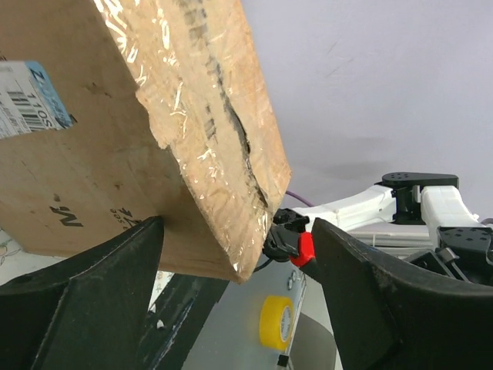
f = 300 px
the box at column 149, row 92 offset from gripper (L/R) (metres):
0.03 to the left
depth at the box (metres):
0.11
